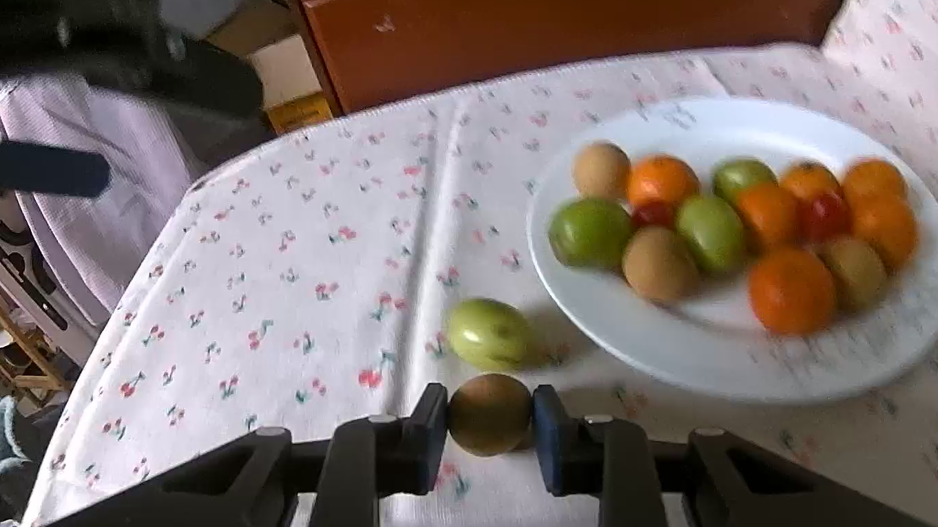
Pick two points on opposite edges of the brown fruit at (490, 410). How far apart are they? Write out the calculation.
Real size ≈ 2.3 cm
Edges: (490, 373), (490, 456)
Size in the image = 456 − 373 = 83 px
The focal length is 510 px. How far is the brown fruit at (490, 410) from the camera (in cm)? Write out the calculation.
Depth = focal length × real size / size in the image = 510 × 2.3 / 83 = 14.1 cm
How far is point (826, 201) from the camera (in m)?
0.170
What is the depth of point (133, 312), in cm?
28.2
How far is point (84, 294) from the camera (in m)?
0.572
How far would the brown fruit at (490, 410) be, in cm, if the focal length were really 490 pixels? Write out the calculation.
Depth = focal length × real size / size in the image = 490 × 2.3 / 83 = 13.6 cm
